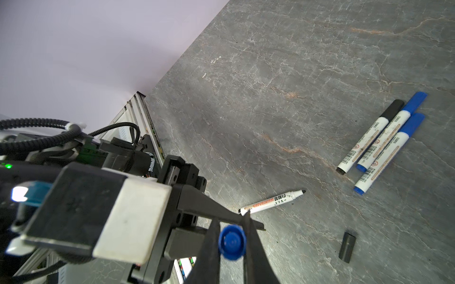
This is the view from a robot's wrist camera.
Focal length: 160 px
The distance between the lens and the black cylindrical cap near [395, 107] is 24.4 centimeters.
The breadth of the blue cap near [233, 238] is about 1.2 centimeters.
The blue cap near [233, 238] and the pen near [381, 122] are 29.3 centimeters apart.
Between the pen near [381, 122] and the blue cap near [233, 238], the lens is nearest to the blue cap.
